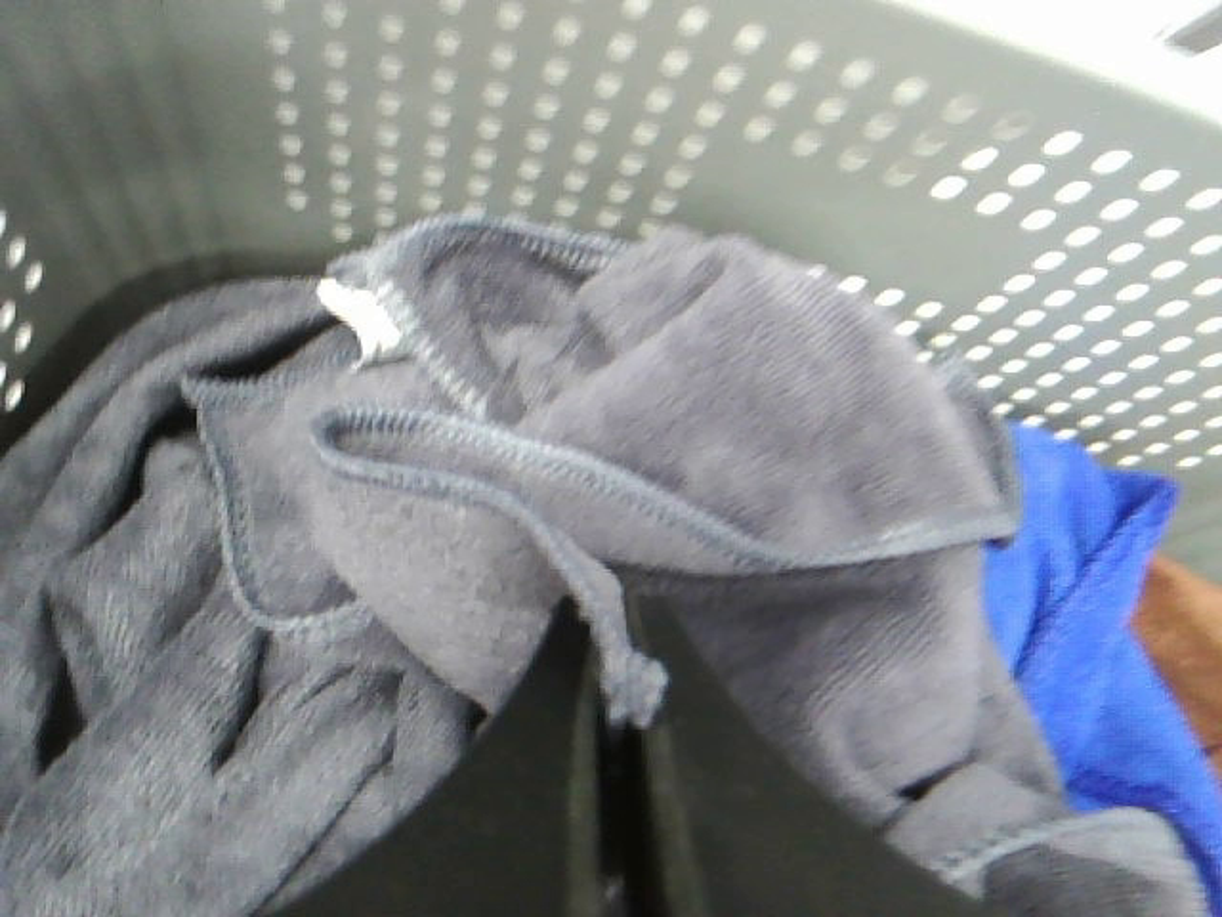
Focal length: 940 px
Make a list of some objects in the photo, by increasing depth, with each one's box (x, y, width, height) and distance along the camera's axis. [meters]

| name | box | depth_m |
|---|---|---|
| gray plastic laundry basket | [0, 0, 1222, 577] | 0.194 |
| blue cloth | [983, 424, 239, 491] | 0.223 |
| brown cloth | [1134, 556, 88, 222] | 0.250 |

